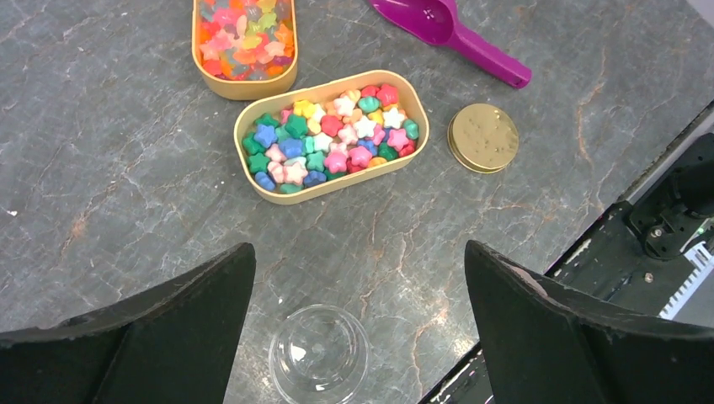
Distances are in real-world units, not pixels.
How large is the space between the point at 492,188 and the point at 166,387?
0.391 m

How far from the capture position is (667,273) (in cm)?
42.2

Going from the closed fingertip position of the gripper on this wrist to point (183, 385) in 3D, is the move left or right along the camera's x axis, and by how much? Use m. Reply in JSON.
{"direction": "left", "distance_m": 0.042}

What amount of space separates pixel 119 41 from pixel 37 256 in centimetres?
23.2

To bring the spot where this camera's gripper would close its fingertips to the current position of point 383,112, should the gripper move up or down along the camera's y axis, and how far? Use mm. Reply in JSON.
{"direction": "up", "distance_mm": 116}

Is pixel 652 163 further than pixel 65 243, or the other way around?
pixel 652 163

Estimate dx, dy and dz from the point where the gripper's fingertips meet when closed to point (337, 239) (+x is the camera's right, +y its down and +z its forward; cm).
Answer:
(-2.4, 1.9, 22.4)

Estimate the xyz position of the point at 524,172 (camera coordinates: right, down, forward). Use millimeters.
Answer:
(192, -37, 428)

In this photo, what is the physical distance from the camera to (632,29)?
1.691ft

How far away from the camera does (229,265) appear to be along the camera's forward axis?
0.119 metres

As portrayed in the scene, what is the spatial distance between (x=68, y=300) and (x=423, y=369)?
0.332 metres

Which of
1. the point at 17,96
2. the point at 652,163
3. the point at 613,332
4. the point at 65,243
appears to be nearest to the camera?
the point at 613,332

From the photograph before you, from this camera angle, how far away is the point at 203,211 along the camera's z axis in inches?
14.10

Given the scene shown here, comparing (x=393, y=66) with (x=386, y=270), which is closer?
(x=386, y=270)

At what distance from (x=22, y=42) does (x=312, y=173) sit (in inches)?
12.89

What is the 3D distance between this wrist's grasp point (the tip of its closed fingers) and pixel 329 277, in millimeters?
223

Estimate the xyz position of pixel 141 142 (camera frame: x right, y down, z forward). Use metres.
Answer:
(-0.223, -0.061, 0.364)

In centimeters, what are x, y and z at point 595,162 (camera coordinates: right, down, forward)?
(29.0, -5.1, 44.9)

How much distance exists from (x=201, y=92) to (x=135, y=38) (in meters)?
0.094

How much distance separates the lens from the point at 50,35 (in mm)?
376

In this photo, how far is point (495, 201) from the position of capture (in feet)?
1.355

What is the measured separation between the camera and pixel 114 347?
65mm

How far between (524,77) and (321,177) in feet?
0.907

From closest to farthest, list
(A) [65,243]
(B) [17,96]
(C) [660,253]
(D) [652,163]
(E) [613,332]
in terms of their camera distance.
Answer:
1. (E) [613,332]
2. (A) [65,243]
3. (B) [17,96]
4. (C) [660,253]
5. (D) [652,163]

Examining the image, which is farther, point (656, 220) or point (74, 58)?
point (656, 220)

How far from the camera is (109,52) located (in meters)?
0.382

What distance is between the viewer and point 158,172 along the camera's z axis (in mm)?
360
